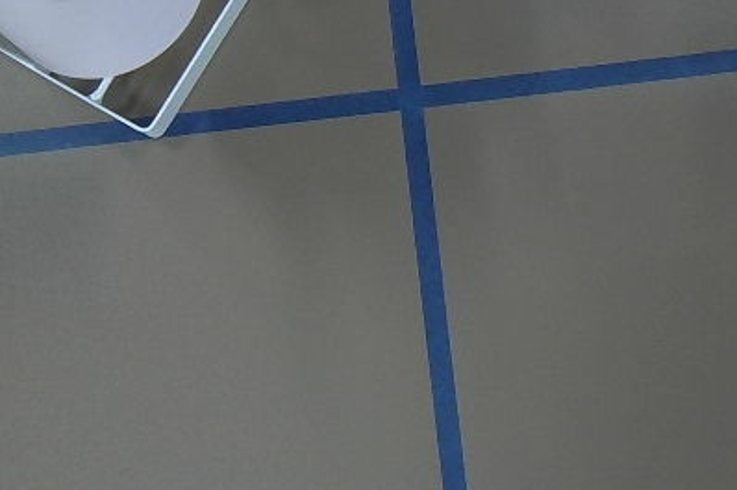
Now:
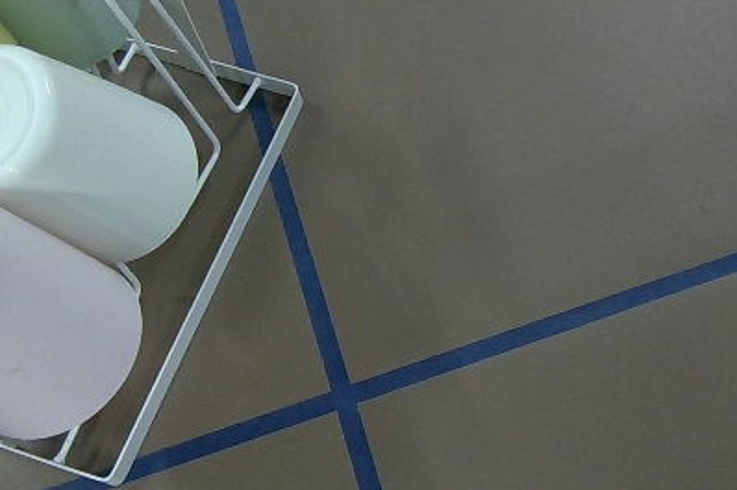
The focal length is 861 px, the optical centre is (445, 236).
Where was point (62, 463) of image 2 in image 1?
[98, 101]
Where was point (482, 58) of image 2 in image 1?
out of view
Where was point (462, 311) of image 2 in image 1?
[560, 30]
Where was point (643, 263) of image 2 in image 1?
out of view
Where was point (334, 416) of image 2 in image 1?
[396, 116]
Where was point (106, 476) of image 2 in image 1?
[145, 125]
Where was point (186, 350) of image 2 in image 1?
[244, 5]
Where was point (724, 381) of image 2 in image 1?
out of view
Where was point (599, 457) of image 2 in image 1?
[668, 221]
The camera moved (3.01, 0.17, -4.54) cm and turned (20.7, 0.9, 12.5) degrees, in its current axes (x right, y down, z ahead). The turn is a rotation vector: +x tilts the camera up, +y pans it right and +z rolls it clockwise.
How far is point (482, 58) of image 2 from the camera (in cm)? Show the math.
Same point in image 1: out of view, so can't triangulate
Depth: about 49.6 cm
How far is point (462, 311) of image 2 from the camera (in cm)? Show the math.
Same point in image 1: (560, 30)
Lens distortion: small
Without the rotation = (560, 30) rotated by (-20.7, -0.9, -12.5) degrees = (531, 325)
Parallax in x = 531 - 462 = 69 px
Pixels from centre = 531 - 445 = 86 px
Depth = (focal length * move right - pixels from centre * move ahead) / parallax = (861 * 3.01 - 86 * (-4.54)) / 69 = (2591.61 - (-390.44)) / 69 = 2982.05 / 69 = 43.2 cm
